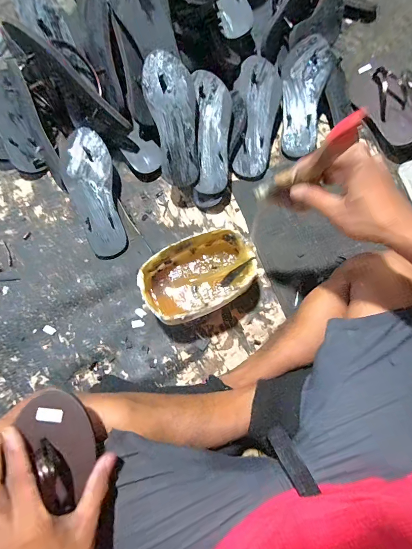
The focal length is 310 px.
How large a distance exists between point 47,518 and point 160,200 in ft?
1.75

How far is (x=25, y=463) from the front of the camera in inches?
11.82

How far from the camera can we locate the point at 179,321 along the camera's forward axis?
0.50m

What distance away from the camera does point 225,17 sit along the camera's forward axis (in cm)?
59.4

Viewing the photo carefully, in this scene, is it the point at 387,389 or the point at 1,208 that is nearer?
the point at 387,389

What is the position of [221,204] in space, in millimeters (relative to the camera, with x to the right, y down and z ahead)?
(32, -145, 636)

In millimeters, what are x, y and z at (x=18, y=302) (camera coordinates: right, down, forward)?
(-360, 53, 591)

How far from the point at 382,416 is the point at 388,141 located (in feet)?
1.74

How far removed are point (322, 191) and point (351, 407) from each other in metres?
0.30

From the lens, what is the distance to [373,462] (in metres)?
0.40

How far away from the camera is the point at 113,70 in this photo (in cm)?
57.7

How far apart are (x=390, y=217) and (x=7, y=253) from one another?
2.167 feet

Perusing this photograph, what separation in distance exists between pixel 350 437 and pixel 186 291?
0.34m

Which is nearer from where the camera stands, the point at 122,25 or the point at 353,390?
the point at 353,390

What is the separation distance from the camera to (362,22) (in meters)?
0.74

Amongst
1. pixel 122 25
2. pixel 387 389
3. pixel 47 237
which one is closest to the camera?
pixel 387 389

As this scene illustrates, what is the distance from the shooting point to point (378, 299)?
44.8 cm

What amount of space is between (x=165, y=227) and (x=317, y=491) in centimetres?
49.5

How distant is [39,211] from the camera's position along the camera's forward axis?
647 millimetres

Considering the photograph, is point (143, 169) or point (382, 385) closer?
point (382, 385)

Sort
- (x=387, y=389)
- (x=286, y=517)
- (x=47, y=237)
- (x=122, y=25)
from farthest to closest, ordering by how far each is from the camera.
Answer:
(x=47, y=237) > (x=122, y=25) > (x=387, y=389) > (x=286, y=517)

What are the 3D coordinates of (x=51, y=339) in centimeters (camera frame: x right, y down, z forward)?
(-28.9, 12.1, 57.5)

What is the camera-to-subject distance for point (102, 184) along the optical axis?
0.61 meters
